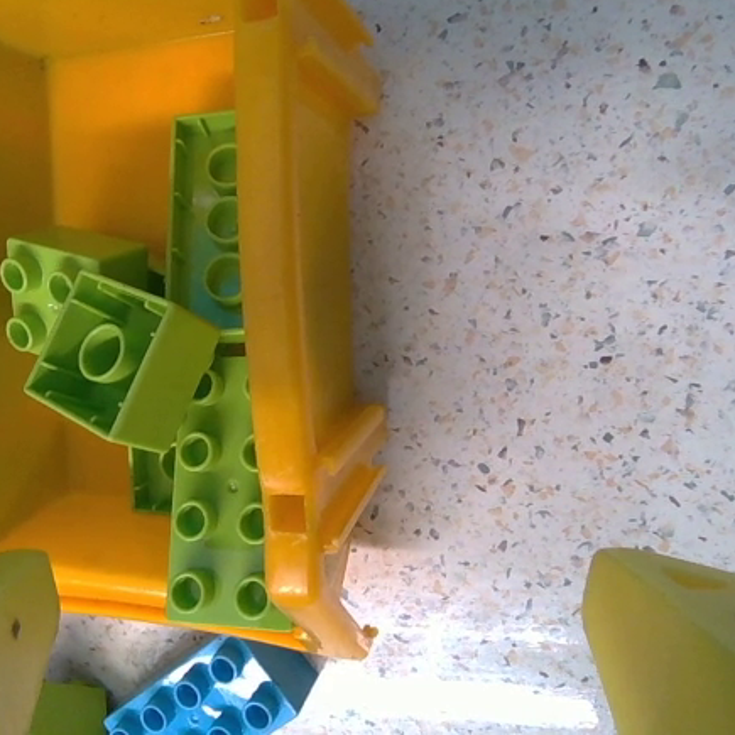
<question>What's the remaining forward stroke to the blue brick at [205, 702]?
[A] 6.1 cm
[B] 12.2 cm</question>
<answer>A</answer>
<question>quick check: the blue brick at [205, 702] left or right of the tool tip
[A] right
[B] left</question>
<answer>B</answer>
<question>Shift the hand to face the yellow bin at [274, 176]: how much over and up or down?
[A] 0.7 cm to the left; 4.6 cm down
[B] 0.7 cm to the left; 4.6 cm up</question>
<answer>B</answer>
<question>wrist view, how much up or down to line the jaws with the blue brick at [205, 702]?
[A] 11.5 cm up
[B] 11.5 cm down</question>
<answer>B</answer>
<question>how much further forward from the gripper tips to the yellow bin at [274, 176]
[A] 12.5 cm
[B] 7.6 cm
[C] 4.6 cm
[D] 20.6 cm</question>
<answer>C</answer>
